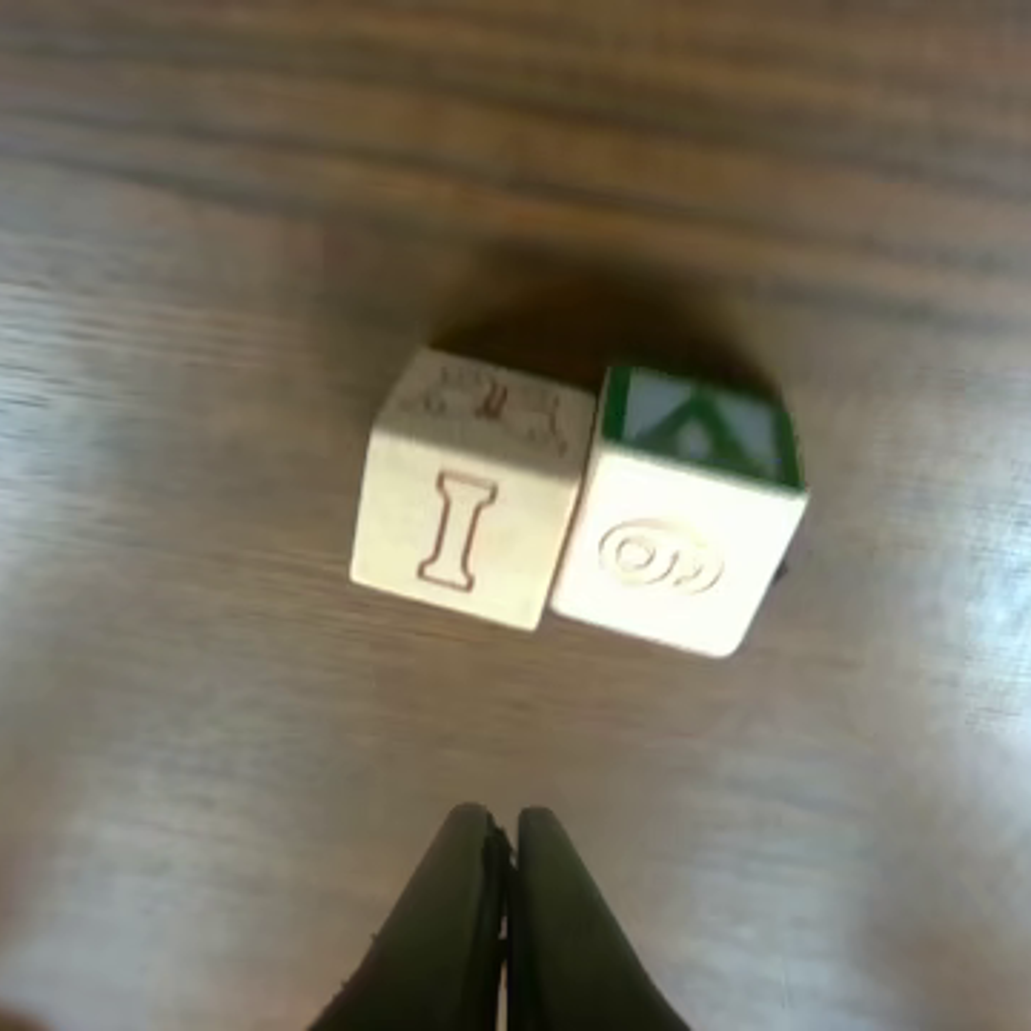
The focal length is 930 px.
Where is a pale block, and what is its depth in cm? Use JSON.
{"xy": [694, 488], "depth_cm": 12.7}
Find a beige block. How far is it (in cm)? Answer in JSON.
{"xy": [479, 448], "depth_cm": 13.2}
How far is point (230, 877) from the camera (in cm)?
25.5
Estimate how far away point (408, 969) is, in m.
0.061
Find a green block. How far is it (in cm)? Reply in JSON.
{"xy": [683, 419], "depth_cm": 13.8}
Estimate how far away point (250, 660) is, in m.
0.206
